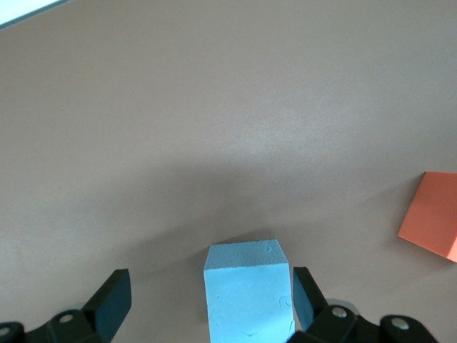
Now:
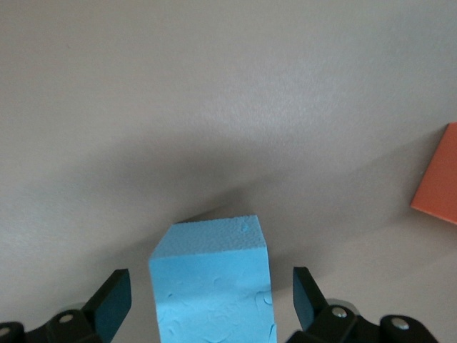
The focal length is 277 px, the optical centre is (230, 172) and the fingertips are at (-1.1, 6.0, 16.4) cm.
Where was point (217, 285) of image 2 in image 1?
[252, 291]
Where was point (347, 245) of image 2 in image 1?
[348, 265]
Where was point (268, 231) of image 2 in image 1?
[287, 252]
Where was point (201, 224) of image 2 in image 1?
[234, 245]
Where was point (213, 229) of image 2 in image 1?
[245, 249]
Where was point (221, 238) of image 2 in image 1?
[253, 256]
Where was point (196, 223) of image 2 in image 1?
[230, 244]
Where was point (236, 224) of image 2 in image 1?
[262, 245]
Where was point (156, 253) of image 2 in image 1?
[207, 266]
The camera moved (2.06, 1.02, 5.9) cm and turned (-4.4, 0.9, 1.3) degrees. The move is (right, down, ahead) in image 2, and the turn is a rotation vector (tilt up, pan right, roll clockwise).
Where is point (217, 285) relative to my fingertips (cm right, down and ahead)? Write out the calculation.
Match in image 1: (252, 291)
Lens distortion: small
With the camera's turn undone = (252, 291) rotated by (4.4, -0.9, -1.3) degrees = (249, 266)
Parallax in x = 249 - 217 = 32 px
Pixels from centre = 249 - 230 = 19 px
Depth = (focal length * move right - pixels from centre * move ahead) / parallax = (277 * 2.06 - 19 * 5.9) / 32 = (570.62 - 112.1) / 32 = 458.52 / 32 = 14.3 cm
Right of the camera = (x - centre x) * depth / focal length = (217 - 230) * 14.3 / 277 = -0.7 cm
Down from the camera = (y - centre y) * depth / focal length = (285 - 172) * 14.3 / 277 = 5.8 cm
From the fingertips = (right, down, depth) - fingertips = (-0.7, 5.8, 14.3) - (-1.1, 6.0, 16.4) = (0.4, -0.2, -2.1) cm
If I closed now, would that point be between the fingertips? yes
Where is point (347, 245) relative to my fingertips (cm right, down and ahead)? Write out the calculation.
Match in image 1: (348, 265)
Lens distortion: small
With the camera's turn undone = (348, 265) rotated by (4.4, -0.9, -1.3) degrees = (342, 239)
Parallax in y = 239 - 245 = -6 px, too small to triangulate
Depth: about 19.6 cm
Right of the camera = (x - centre x) * depth / focal length = (347 - 230) * 19.6 / 277 = 8.3 cm
Down from the camera = (y - centre y) * depth / focal length = (245 - 172) * 19.6 / 277 = 5.2 cm
From the fingertips = (right, down, depth) - fingertips = (8.3, 5.2, 19.6) - (-1.1, 6.0, 16.4) = (9.4, -0.8, 3.2) cm
If I closed now, would that point be between the fingertips? no
